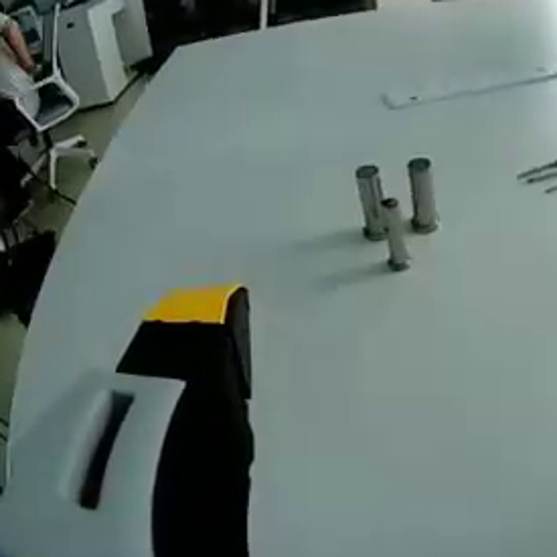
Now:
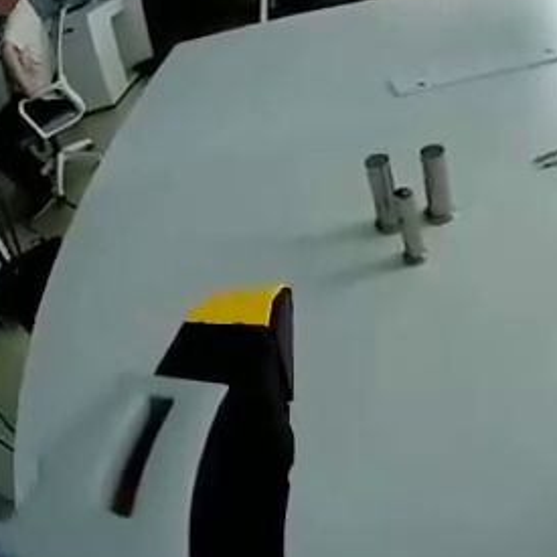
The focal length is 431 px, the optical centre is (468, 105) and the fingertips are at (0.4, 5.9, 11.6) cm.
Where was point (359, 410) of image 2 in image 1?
[342, 405]
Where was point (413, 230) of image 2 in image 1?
[397, 239]
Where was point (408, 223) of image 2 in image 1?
[393, 232]
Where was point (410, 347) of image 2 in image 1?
[393, 348]
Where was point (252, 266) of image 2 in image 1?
[239, 267]
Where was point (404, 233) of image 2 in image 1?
[389, 241]
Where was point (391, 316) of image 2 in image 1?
[376, 319]
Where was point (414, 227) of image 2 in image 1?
[398, 236]
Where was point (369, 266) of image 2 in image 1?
[356, 271]
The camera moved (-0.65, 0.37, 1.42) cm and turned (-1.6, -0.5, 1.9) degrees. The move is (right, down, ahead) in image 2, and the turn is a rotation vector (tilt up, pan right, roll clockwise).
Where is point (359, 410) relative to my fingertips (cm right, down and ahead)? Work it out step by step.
Same point in image 1: (342, 405)
Lens distortion: too large to triangulate
Depth ≈ 19.5 cm
Right of the camera ≈ -6.2 cm
Down from the camera ≈ 17.5 cm
Offset = (right, down, depth) - fingertips = (-6.2, 17.5, 19.5) - (0.4, 5.9, 11.6) = (-6.6, 11.6, 7.9) cm
Would closing now pinch that exact spot? no
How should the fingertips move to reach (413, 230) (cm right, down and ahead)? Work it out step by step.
Same point in image 1: (397, 239)
Lens distortion: small
Corrected for the turn = (397, 239) rotated by (1.6, 0.5, -1.9) degrees = (406, 228)
Shift in x = 406 - 413 = -7 px, too small to triangulate
Depth ≈ 29.3 cm
Right of the camera ≈ -3.9 cm
Down from the camera ≈ 8.9 cm
Offset = (right, down, depth) - fingertips = (-3.9, 8.9, 29.3) - (0.4, 5.9, 11.6) = (-4.3, 3.0, 17.7) cm
Would closing now pinch that exact spot? no
